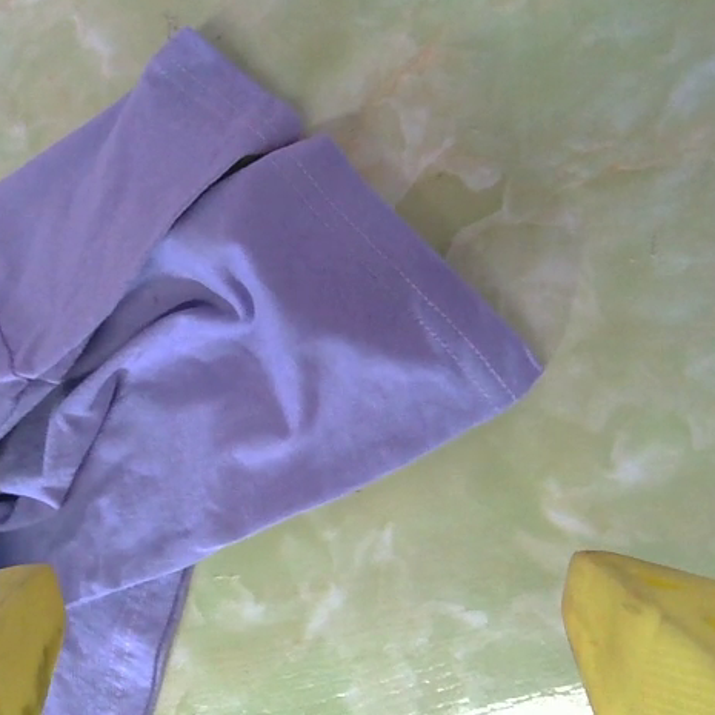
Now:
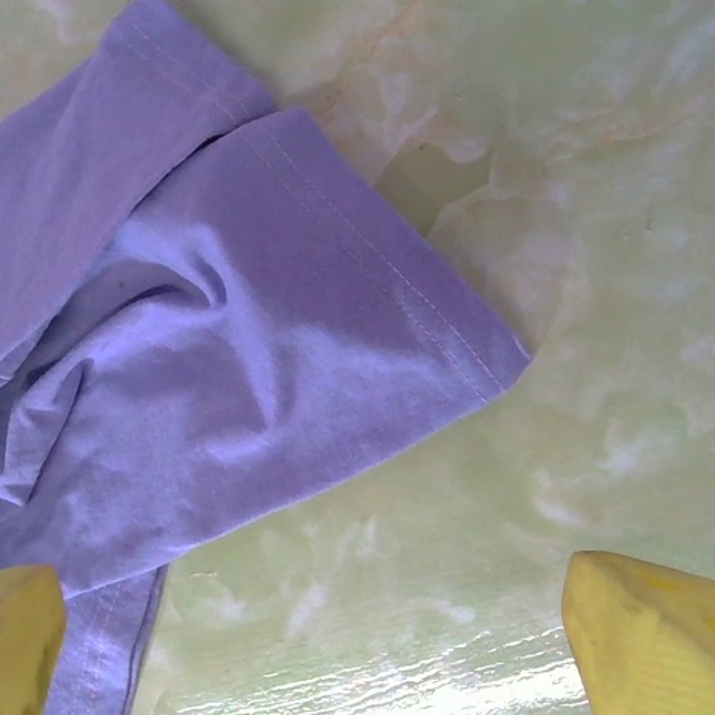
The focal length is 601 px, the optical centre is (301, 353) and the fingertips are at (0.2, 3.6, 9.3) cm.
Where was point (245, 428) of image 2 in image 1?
[270, 434]
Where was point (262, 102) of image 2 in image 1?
[290, 124]
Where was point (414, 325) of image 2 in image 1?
[431, 337]
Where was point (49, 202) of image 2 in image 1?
[93, 220]
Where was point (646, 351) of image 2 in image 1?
[652, 368]
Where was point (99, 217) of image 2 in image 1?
[141, 232]
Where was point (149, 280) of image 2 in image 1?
[182, 295]
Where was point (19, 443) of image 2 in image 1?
[57, 447]
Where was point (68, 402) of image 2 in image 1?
[103, 409]
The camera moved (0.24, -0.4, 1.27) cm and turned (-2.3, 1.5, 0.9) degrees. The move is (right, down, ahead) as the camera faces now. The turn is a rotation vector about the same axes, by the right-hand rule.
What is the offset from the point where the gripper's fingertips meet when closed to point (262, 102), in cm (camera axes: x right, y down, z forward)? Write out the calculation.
Same point in image 1: (290, 124)
Lens distortion: small
With the camera's turn undone = (290, 124) rotated by (2.3, -1.5, -0.9) degrees = (270, 96)
Disparity in x = 270 - 262 = 8 px, too small to triangulate
Depth by eye ~ 21.1 cm
Right of the camera = (x - centre x) * depth / focal length = (262 - 301) * 21.1 / 601 = -1.4 cm
Down from the camera = (y - centre y) * depth / focal length = (102 - 353) * 21.1 / 601 = -8.8 cm
Offset = (right, down, depth) - fingertips = (-1.4, -8.8, 21.1) - (0.2, 3.6, 9.3) = (-1.6, -12.4, 11.8) cm
If I closed now, would that point be between the fingertips? no
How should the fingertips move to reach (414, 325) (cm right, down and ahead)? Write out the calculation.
Same point in image 1: (431, 337)
Lens distortion: small, but the parallax is too slight for a reliable depth
Depth by eye ~ 18.9 cm
Right of the camera = (x - centre x) * depth / focal length = (414 - 301) * 18.9 / 601 = 3.6 cm
Down from the camera = (y - centre y) * depth / focal length = (325 - 353) * 18.9 / 601 = -0.9 cm
Offset = (right, down, depth) - fingertips = (3.6, -0.9, 18.9) - (0.2, 3.6, 9.3) = (3.4, -4.5, 9.6) cm
If I closed now, would that point be between the fingertips? no
